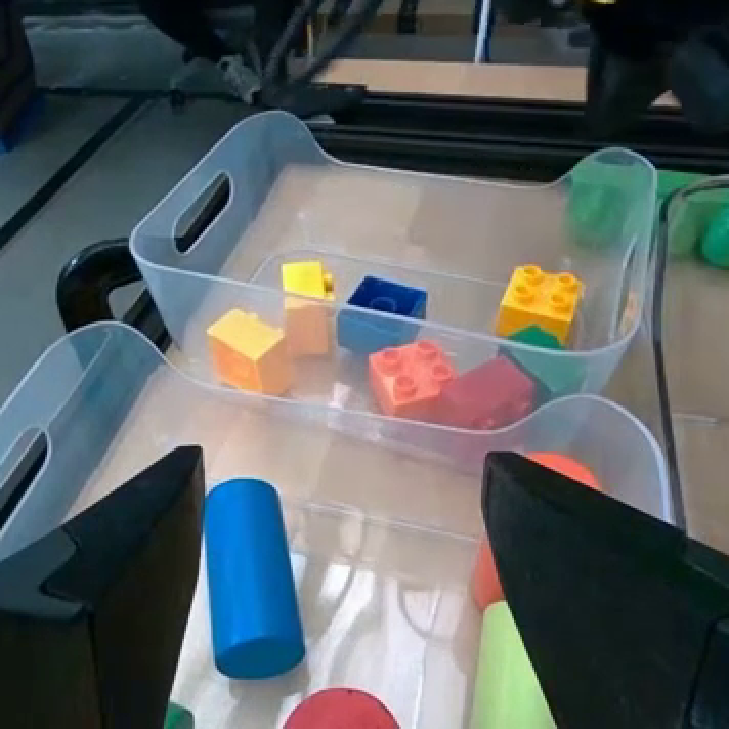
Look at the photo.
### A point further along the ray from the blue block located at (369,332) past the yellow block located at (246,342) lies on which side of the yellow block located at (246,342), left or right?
left

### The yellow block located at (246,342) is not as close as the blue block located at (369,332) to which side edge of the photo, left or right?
right

